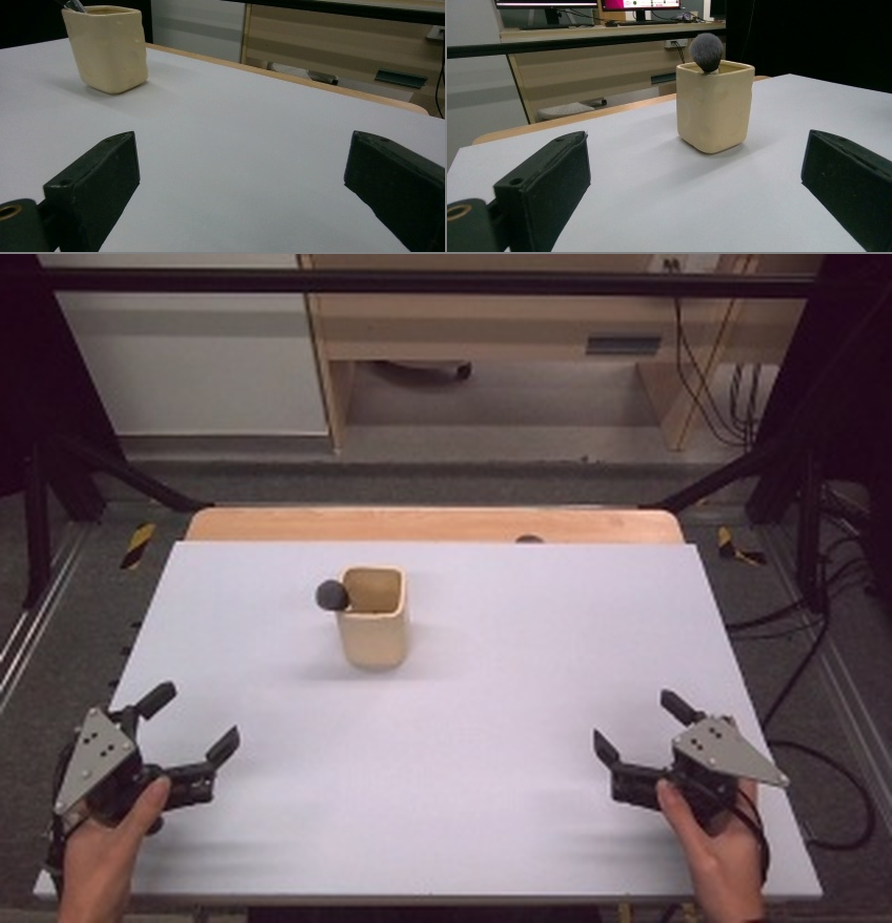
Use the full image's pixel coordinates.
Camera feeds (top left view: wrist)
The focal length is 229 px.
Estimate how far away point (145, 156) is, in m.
0.23
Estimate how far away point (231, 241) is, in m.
0.16
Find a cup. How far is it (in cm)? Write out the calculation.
Pixel: (107, 47)
Opposite edges: (73, 50), (143, 39)
Span in the image = √((143 - 73)² + (50 - 39)²) = 71 px
Actual span ≈ 9.7 cm
Distance = focal length × actual span / span in the image = 229 × 9.7 / 71 = 31.3 cm
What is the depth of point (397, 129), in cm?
30.2
